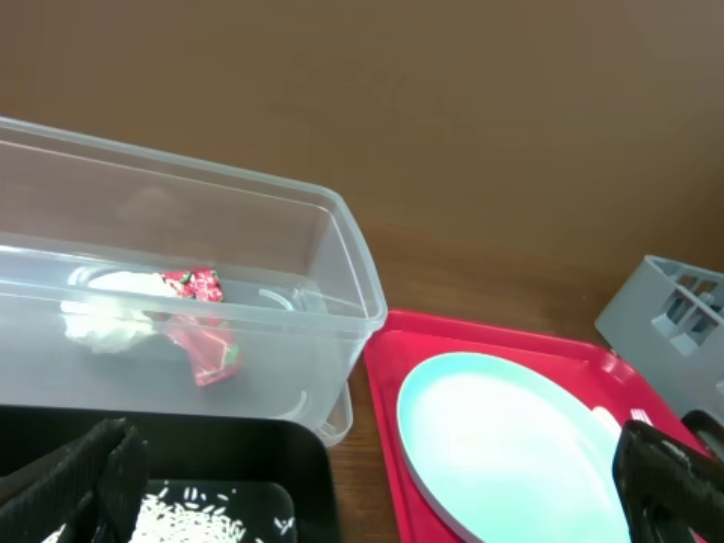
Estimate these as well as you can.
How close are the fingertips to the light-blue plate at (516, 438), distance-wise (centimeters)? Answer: 30.8 centimeters from the fingertips.
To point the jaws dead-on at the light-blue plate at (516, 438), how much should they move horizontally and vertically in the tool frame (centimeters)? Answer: Move 10.3 centimeters to the right and 20.3 centimeters down.
